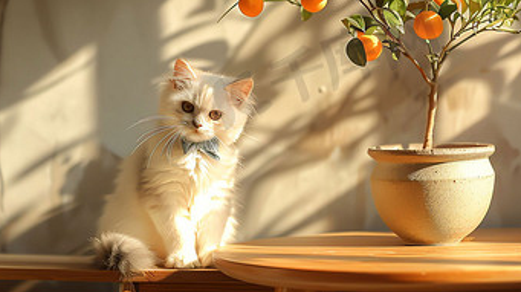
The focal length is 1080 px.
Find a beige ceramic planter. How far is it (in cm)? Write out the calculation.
Position in the image: (433, 190)
Edge pixels: (373, 191), (492, 188)
Apparent span = √((492 − 373)² + (191 − 188)²) = 119 px
Real span ≈ 17.0 cm
Depth = focal length × real span ÷ apparent span = 1080 × 17.0 ÷ 119 = 154.3 cm
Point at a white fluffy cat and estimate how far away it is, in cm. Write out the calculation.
Position in the image: (177, 178)
Edge pixels: (129, 275), (223, 77)
Apparent span = √((223 − 129)² + (275 − 77)²) = 219 px
Real span ≈ 32.9 cm
Depth = focal length × real span ÷ apparent span = 1080 × 32.9 ÷ 219 = 162.2 cm
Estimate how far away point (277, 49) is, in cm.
182.8
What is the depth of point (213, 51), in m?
1.831
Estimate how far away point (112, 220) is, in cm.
166.8
